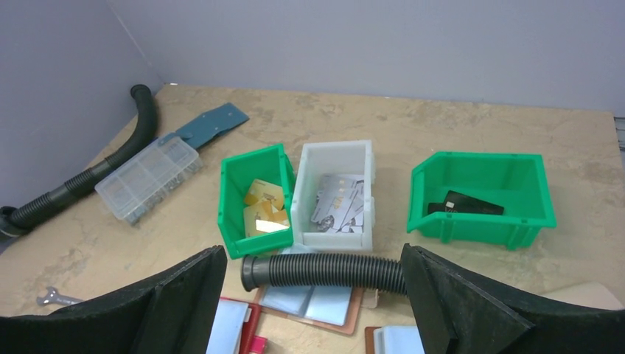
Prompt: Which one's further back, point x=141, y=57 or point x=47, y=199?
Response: Point x=141, y=57.

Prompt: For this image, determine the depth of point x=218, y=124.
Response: 77.5 cm.

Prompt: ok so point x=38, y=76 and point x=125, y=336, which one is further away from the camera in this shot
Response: Point x=38, y=76.

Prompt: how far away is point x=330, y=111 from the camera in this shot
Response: 73.5 cm.

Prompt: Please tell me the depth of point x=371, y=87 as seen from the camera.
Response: 72.6 cm.

